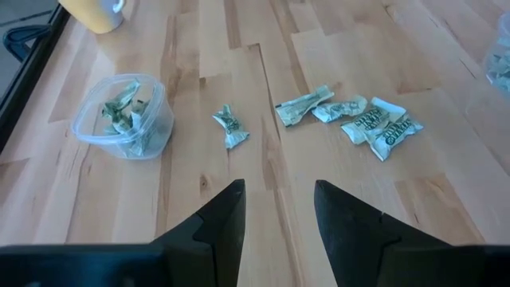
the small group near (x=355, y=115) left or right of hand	right
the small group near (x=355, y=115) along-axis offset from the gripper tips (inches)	6.2
